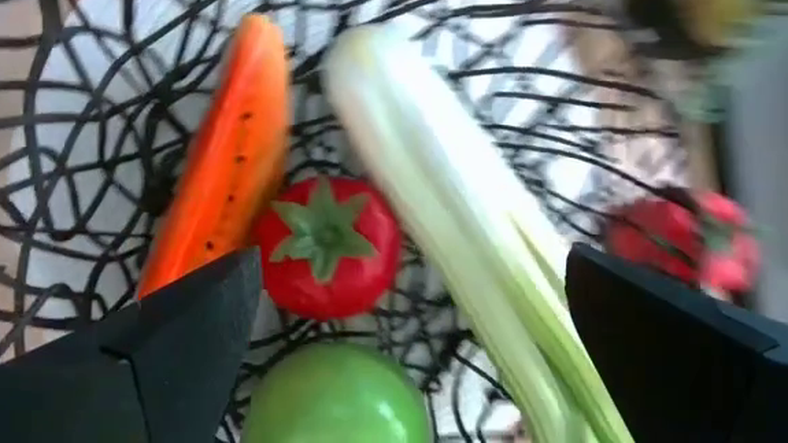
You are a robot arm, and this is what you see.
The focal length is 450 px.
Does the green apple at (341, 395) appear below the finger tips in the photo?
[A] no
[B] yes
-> B
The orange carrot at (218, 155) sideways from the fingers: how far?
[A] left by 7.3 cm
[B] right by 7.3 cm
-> A
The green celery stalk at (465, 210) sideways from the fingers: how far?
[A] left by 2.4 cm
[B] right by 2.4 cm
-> B
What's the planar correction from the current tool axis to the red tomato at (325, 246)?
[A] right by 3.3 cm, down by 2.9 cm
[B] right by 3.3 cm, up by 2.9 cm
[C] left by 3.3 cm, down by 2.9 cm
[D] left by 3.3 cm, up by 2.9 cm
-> C
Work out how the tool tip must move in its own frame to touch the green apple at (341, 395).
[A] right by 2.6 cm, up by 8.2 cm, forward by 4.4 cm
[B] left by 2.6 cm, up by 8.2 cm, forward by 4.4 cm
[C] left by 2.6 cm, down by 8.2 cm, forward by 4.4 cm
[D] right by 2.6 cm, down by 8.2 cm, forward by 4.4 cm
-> C
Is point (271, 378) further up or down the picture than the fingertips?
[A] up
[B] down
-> B
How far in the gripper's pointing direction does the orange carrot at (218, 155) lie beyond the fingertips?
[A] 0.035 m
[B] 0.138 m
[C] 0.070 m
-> C
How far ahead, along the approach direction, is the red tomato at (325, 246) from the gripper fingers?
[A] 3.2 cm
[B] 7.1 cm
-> B
